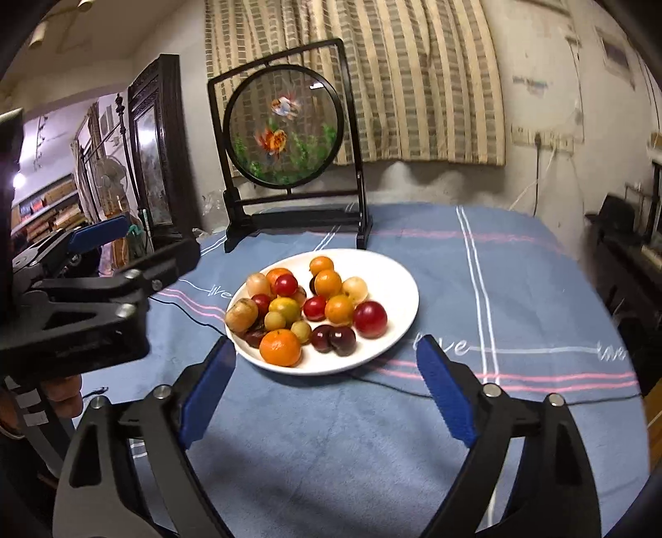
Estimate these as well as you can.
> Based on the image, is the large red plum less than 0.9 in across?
no
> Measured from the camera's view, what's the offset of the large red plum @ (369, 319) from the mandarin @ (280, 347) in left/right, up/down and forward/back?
4 in to the right, then 1 in up, then 1 in forward
